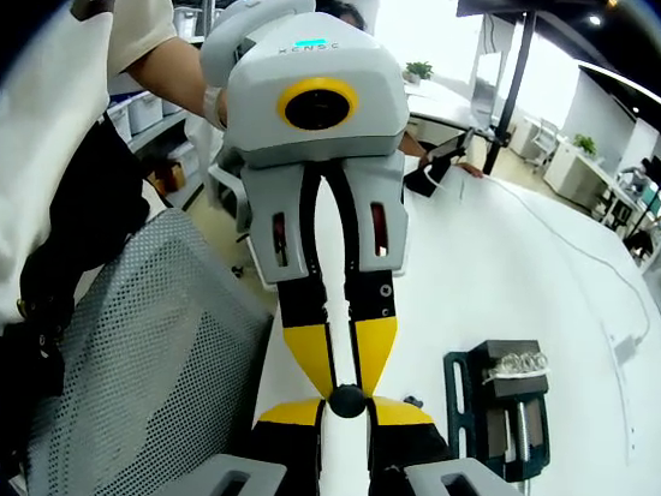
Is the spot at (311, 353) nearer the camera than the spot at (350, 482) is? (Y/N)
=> Y
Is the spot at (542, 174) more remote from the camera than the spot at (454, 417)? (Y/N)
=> Y
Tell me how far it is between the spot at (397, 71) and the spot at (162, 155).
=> 2004 mm
